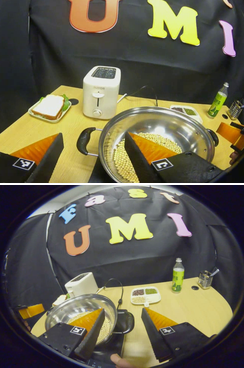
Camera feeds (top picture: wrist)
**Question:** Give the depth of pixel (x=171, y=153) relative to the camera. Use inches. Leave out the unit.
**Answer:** 3.7

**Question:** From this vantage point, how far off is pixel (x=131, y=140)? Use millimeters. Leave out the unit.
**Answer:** 128

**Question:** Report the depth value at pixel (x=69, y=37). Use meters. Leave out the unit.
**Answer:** 0.551

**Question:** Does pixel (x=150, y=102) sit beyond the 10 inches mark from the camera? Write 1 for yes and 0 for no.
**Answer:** 1

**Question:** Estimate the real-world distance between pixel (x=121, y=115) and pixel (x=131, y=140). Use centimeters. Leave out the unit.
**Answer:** 15.0

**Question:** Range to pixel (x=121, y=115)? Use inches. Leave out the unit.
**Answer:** 10.9

